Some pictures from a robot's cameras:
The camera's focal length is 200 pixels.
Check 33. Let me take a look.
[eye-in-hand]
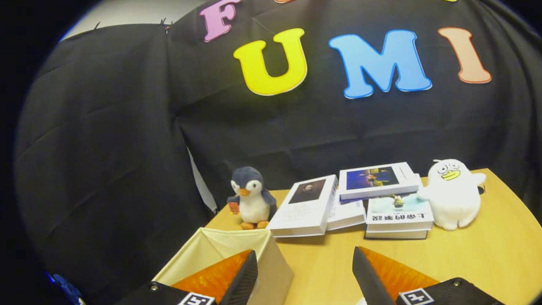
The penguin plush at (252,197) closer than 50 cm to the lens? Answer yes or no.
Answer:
No
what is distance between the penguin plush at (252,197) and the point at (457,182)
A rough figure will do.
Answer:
58 cm
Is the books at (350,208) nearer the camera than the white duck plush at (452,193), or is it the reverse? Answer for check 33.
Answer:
The white duck plush
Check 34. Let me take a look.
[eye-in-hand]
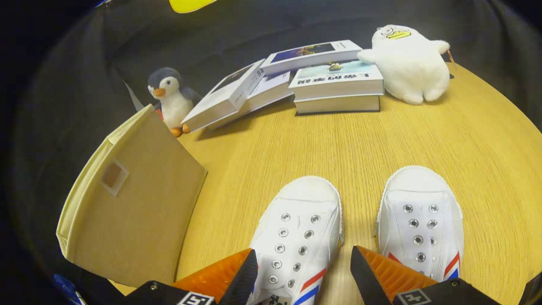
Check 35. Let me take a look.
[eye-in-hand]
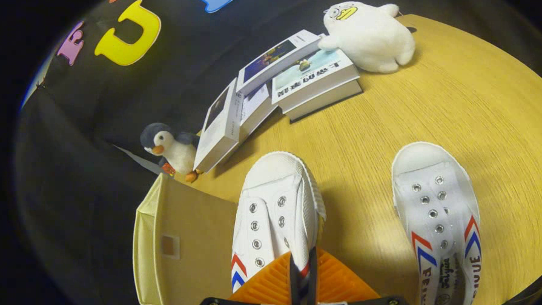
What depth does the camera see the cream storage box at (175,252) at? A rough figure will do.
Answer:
21 cm
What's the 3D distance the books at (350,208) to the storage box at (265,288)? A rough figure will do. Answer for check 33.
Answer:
31 cm
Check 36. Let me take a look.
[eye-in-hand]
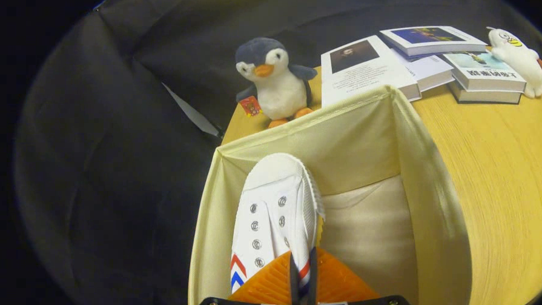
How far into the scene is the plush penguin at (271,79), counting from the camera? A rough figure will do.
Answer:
37 cm
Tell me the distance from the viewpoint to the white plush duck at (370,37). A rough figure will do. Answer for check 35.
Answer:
25 cm
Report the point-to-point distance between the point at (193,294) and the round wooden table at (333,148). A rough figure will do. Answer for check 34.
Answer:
27 cm
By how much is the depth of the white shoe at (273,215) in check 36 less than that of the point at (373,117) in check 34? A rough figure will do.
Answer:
15 cm
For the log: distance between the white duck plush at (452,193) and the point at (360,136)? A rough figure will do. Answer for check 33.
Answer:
45 cm
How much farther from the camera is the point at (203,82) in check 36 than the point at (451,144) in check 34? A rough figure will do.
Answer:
60 cm
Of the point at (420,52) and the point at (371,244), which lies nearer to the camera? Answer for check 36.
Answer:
The point at (371,244)
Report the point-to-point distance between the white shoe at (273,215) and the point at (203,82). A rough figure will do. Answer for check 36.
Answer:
83 cm
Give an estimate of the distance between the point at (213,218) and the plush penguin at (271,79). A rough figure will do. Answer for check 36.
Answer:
31 cm
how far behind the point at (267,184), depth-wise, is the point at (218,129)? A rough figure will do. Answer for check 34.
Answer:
19 cm
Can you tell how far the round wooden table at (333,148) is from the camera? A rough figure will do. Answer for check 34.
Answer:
28 cm
